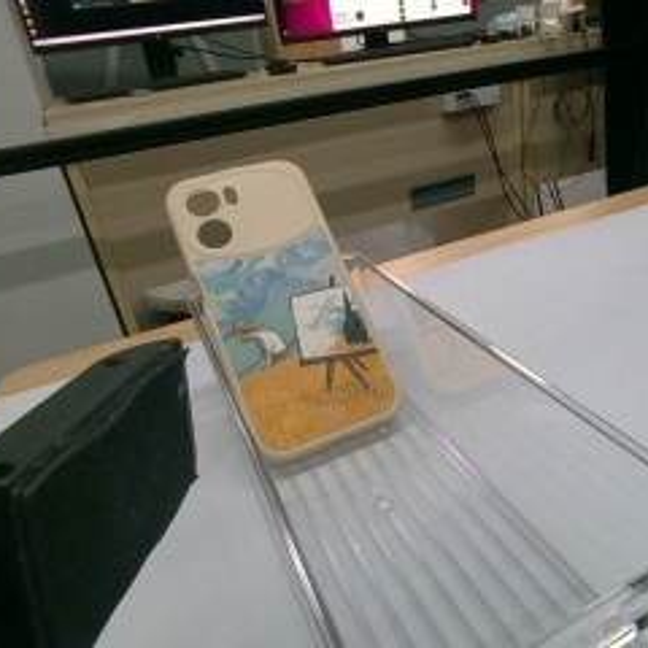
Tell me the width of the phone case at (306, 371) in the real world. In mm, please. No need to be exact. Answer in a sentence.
A gripper closing on the phone case at (306, 371) needs an opening of about 77 mm.
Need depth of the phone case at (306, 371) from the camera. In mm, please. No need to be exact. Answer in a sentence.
Looking through the camera, the phone case at (306, 371) is about 298 mm away.
